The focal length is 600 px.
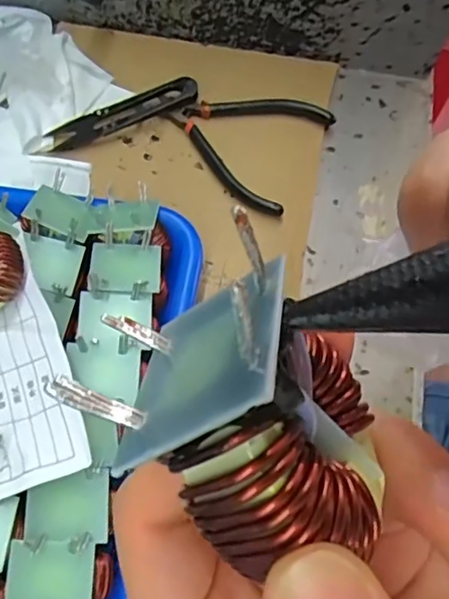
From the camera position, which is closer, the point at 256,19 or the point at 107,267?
the point at 107,267

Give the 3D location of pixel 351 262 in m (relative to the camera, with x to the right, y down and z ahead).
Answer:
(0.076, -0.023, 0.366)

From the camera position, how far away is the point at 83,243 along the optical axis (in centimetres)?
31.1

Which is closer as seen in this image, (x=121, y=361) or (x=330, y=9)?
(x=121, y=361)

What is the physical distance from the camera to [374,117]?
16.00 inches

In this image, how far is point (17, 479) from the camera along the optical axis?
0.814 ft

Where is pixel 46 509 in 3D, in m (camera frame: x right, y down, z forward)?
(-0.076, 0.089, 0.260)

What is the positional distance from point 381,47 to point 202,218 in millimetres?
171

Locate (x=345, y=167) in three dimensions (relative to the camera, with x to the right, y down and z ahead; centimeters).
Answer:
(7.8, -8.6, 38.9)

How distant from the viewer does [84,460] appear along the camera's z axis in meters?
0.252

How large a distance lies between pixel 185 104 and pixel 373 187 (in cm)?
13.3

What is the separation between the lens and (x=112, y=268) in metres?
0.301

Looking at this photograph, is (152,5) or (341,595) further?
(152,5)

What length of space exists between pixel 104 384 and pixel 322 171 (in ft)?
0.660

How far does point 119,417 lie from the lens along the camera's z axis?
93 mm

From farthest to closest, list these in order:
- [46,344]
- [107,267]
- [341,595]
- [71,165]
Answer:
[71,165]
[107,267]
[46,344]
[341,595]

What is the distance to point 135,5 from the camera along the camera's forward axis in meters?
0.399

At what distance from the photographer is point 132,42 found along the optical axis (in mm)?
424

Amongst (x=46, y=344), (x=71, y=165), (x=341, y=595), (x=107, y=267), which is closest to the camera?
(x=341, y=595)

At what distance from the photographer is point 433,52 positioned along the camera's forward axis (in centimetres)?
39.6

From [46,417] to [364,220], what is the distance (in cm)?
22.3

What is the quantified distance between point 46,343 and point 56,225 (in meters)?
0.069

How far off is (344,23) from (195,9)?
10.0 cm
